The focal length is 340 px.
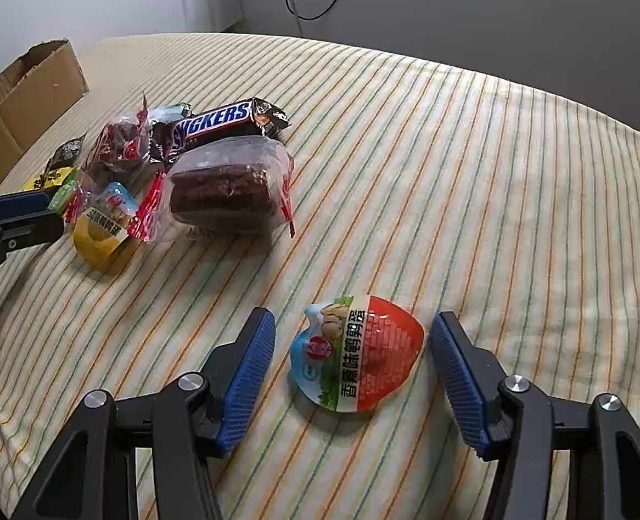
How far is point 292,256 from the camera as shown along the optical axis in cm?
14.6

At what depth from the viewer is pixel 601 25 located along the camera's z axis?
0.931ft

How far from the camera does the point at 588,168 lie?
0.505ft

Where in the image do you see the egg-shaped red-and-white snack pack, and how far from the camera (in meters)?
[355, 359], 0.105 meters

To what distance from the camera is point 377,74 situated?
212 millimetres

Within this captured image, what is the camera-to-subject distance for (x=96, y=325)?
134 millimetres

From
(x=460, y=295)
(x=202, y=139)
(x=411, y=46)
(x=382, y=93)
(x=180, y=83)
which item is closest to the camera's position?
(x=460, y=295)

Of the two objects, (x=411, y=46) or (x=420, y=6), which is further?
(x=411, y=46)

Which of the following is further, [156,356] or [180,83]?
[180,83]

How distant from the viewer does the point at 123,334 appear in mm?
131

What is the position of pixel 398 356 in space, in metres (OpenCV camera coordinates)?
(0.025, 0.032, 0.105)

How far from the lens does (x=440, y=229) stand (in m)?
0.145

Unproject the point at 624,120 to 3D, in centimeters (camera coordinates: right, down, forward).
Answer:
(54.2, -23.8, 38.0)

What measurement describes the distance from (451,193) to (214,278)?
11.8cm

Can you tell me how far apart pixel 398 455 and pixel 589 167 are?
19.5 centimetres

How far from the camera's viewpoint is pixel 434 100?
0.192 meters

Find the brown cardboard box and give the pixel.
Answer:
(12, 118)

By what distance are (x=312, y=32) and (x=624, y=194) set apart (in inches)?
24.79
